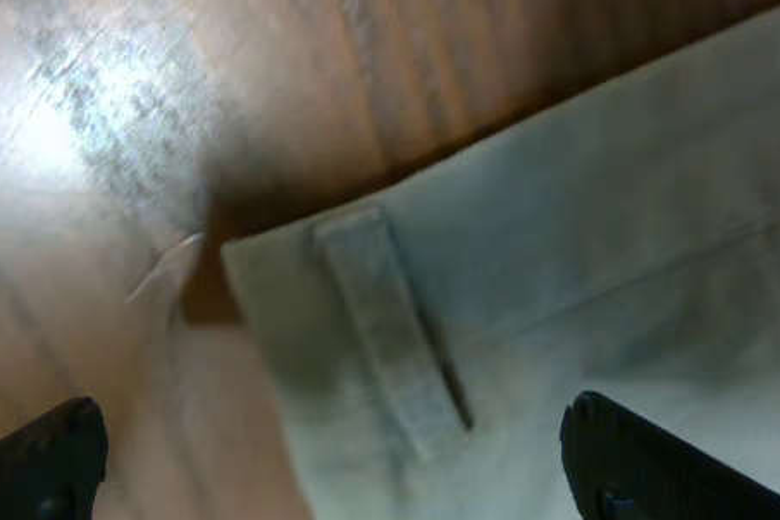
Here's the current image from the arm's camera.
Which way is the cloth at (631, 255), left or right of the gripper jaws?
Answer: Right, judging by the image.
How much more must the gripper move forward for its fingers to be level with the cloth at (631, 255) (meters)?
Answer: Around 0.026 m to go.
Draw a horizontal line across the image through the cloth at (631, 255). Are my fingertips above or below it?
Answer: In the image, the fingertips are below the cloth at (631, 255).
